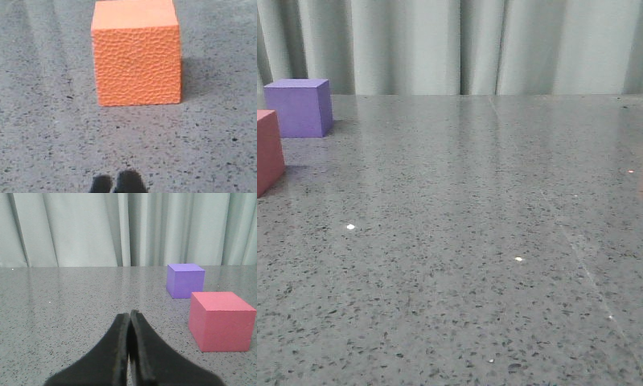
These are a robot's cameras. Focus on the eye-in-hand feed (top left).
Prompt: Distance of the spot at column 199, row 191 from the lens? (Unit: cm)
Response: 23.2 cm

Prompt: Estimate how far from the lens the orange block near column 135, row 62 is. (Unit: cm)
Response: 29.5 cm

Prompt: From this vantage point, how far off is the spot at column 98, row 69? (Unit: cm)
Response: 29.9 cm

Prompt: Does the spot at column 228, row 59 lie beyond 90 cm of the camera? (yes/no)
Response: no

